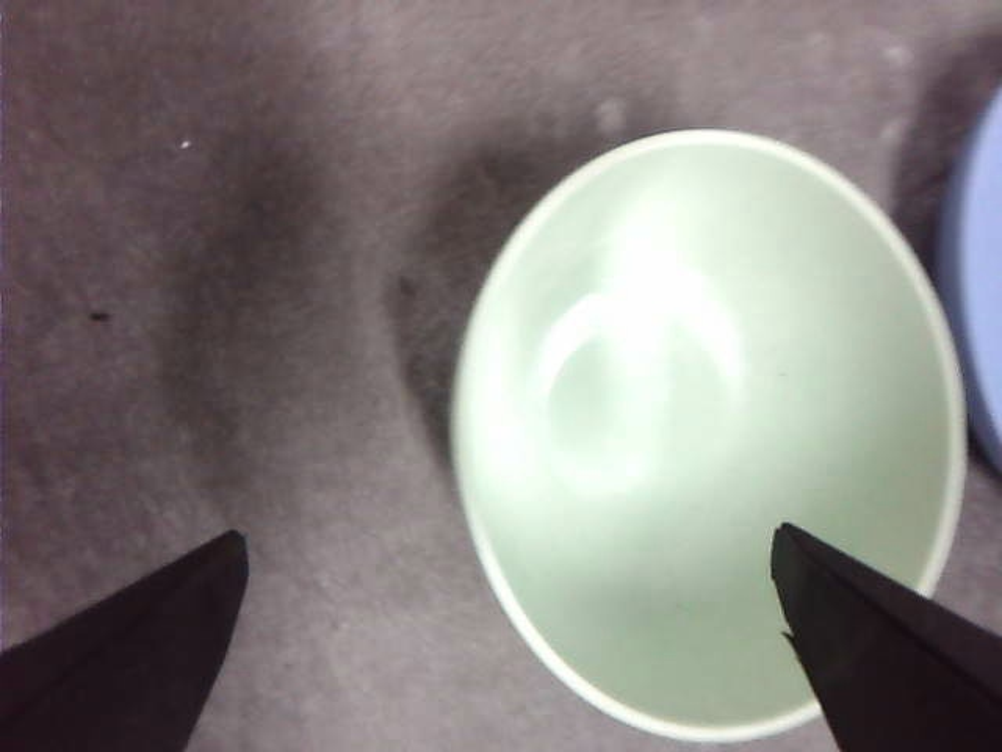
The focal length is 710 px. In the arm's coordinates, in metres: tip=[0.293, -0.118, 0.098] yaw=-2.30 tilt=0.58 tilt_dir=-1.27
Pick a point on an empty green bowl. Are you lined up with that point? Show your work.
Empty green bowl: at (703, 425)
Going straight down, the gripper lands at: (483, 536)
Gap right in the picture ≈ 0.081 m
Gap up in the picture ≈ 0.027 m
Picture right, in the arm's axes = (cos(yaw), sin(yaw)) = (cos(-2.30), sin(-2.30)) = (-0.666, -0.746)
Picture up, in the arm's axes = (-sin(yaw), cos(yaw)) = (0.746, -0.666)
Move = gap right × picture right + gap up × picture up = 0.081 × (-0.666, -0.746) + 0.027 × (0.746, -0.666) = (-0.034, -0.078) m
Target = tip + move = (0.293, -0.118) + (-0.034, -0.078) = (0.259, -0.196) m
Length of the move = √((-0.034)² + (-0.078)²) = 0.085 m
Lined up (within 0.02 m)? 0.085 ≥ 0.02, so no
